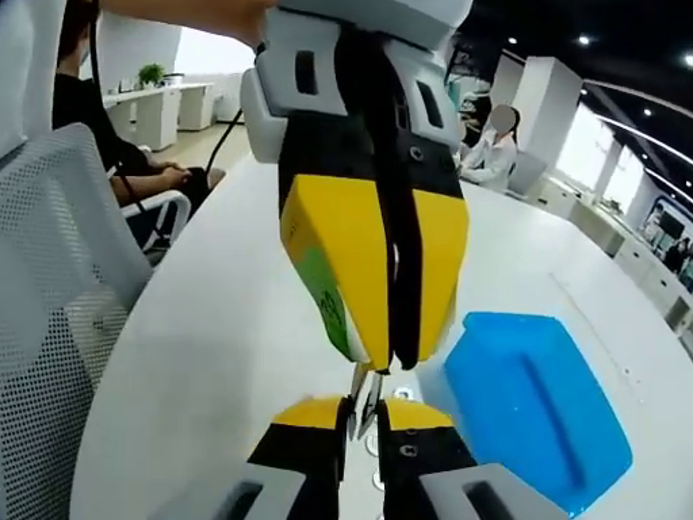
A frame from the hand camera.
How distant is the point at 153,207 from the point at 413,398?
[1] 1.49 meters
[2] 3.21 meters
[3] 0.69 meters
3
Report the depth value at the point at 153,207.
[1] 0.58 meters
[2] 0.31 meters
1
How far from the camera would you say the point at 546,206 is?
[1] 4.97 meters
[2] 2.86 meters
2
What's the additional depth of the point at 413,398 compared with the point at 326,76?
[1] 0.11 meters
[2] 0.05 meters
1
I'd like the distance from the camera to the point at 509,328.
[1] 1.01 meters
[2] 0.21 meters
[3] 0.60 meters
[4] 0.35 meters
2
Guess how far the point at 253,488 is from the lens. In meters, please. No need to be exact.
0.05 meters.
